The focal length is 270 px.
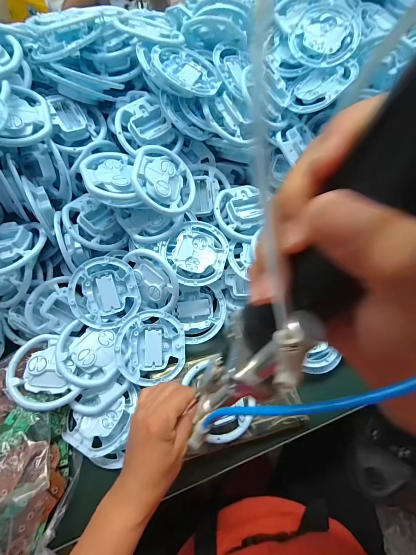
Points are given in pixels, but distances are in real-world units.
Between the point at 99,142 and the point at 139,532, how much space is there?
493 millimetres

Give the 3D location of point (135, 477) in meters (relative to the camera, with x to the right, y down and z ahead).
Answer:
(-0.071, 0.193, 0.255)

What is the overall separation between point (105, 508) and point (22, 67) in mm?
575

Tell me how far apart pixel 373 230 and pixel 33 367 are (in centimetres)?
42.3

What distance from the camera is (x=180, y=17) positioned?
0.469 meters

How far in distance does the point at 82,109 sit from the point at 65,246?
214 mm

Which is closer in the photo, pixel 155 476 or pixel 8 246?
pixel 155 476

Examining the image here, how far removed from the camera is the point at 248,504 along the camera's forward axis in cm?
38.6

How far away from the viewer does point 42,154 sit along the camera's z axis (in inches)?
15.08

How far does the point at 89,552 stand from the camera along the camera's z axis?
234 millimetres

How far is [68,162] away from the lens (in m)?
0.420

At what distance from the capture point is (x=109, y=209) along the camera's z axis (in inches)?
17.09

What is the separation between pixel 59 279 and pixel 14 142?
0.636 ft

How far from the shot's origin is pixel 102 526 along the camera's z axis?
244mm

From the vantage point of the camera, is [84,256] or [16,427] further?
[84,256]

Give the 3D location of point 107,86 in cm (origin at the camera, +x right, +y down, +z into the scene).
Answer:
(-15.7, -29.6, 41.5)

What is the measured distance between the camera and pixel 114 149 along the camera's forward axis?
0.445m

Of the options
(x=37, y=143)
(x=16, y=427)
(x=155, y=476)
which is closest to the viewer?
(x=155, y=476)

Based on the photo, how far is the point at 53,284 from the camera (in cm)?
39.7

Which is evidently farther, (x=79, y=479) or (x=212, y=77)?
(x=212, y=77)

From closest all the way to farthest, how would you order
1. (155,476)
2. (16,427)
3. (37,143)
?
(155,476)
(16,427)
(37,143)

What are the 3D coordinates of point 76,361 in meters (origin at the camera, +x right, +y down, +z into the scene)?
(-0.184, 0.117, 0.370)

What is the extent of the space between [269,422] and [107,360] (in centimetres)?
24.4
